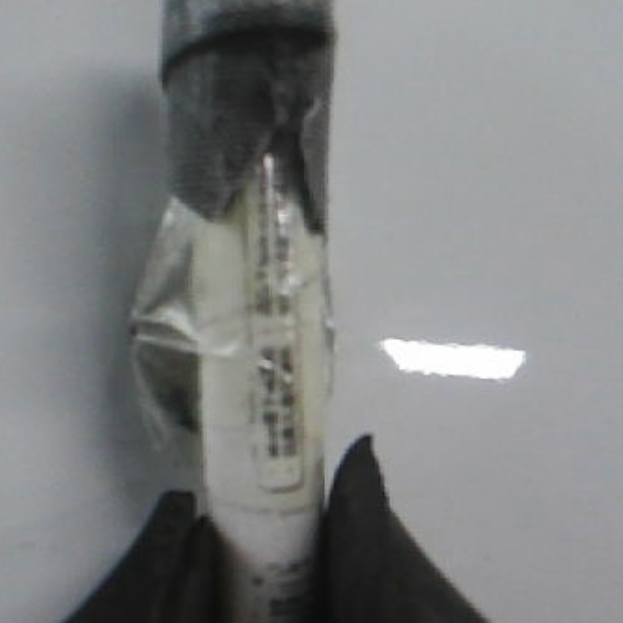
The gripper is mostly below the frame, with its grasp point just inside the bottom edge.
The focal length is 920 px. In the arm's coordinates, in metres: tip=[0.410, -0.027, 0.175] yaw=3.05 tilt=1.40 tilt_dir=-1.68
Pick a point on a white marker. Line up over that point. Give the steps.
White marker: pixel (265, 415)
Where the gripper would land: (272, 617)
Gap right in the picture ≈ -0.006 m
Gap up in the picture ≈ 0.000 m
Picture right, in the arm's axes = (cos(yaw), sin(yaw)) = (cos(3.05), sin(3.05)) = (-0.996, 0.091)
Picture up, in the arm's axes = (-sin(yaw), cos(yaw)) = (-0.091, -0.996)
Move = gap right * picture right + gap up * picture up = -0.006 * (-0.996, 0.091) + 0.000 * (-0.091, -0.996) = (0.006, -0.001) m
Target = tip + move = (0.410, -0.027) + (0.006, -0.001) = (0.416, -0.028) m
Distance to move = sqrt(0.006^2 + (-0.001)^2) = 0.006 m
Lined up already (within 0.02 m)? 0.006 < 0.02, so yes
